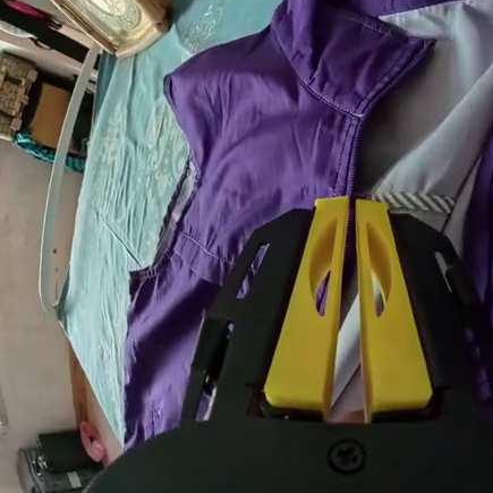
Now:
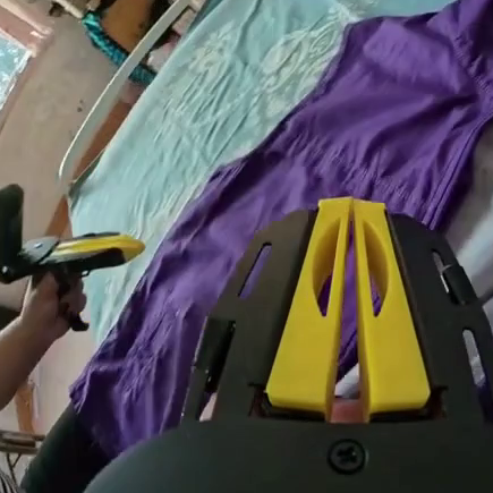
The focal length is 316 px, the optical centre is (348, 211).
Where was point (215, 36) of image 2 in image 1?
[112, 121]
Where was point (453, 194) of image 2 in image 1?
hidden
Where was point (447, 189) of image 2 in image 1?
hidden
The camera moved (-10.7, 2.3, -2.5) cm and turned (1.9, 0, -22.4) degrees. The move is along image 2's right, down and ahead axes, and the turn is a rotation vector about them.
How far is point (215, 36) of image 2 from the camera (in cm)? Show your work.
Match in image 1: (112, 121)
Lens distortion: too large to triangulate
Estimated depth ≈ 55.9 cm
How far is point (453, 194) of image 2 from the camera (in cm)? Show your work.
Match in image 1: hidden, so can't triangulate
Estimated depth ≈ 21.5 cm
